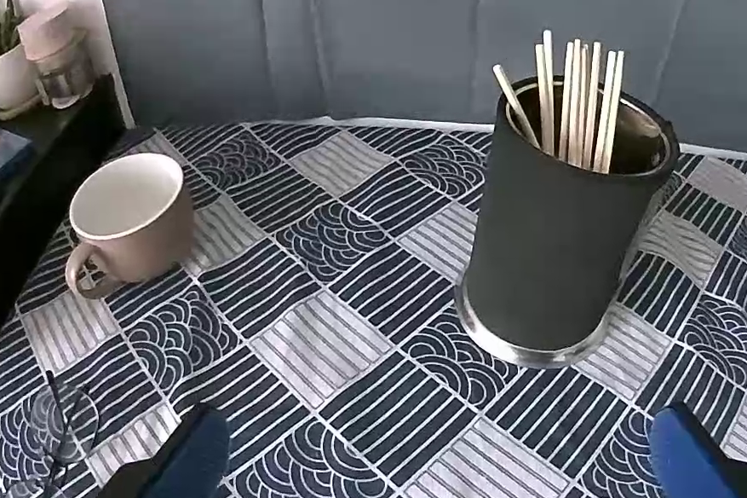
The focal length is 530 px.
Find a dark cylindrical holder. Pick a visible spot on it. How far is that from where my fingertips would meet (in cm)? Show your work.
Where the fingertips would meet: at (435, 397), depth ≈ 13.1 cm
Dark cylindrical holder: at (559, 226), depth ≈ 27.5 cm
Forward = object depth − fingertip depth = 27.5 − 13.1 = 14.4 cm
Right of the fingertips ≈ 6.6 cm
Down from the fingertips ≈ -5.3 cm
Total distance = √(forward² + right² + down²) = √(14.4² + 6.6² + (-5.3)²) = 16.7 cm
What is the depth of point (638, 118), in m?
0.306
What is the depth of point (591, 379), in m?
0.351
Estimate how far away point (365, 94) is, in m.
0.519
